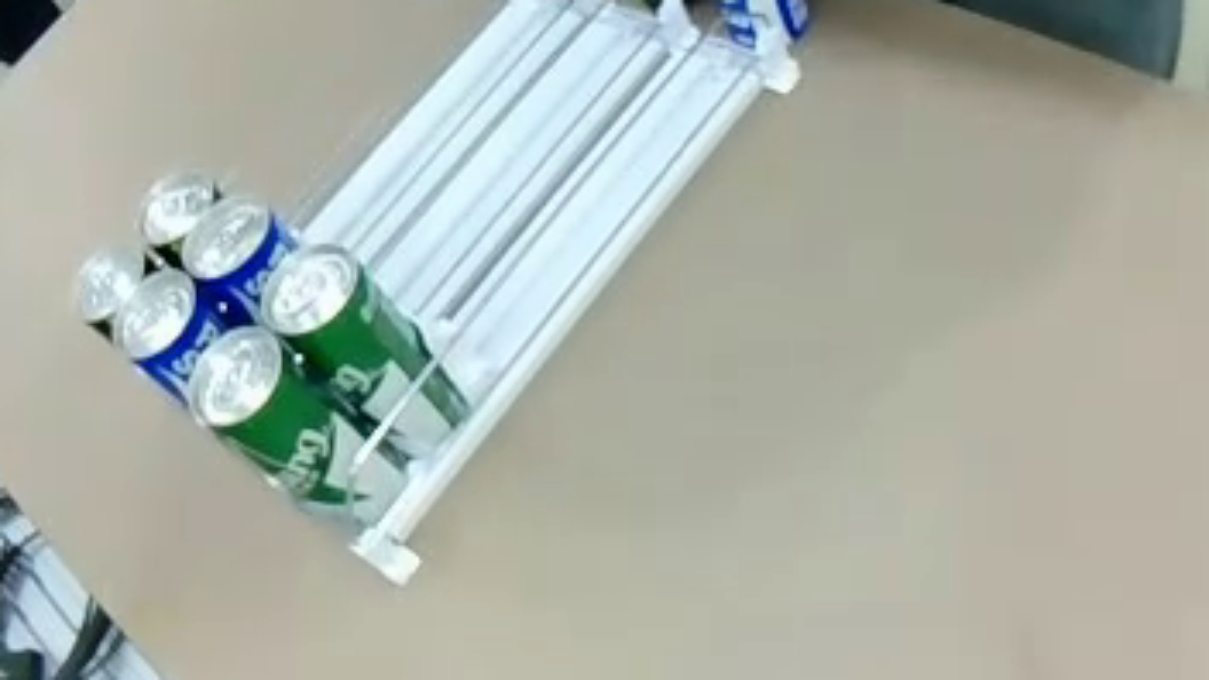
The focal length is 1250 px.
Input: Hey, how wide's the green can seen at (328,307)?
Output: Approx. 49mm
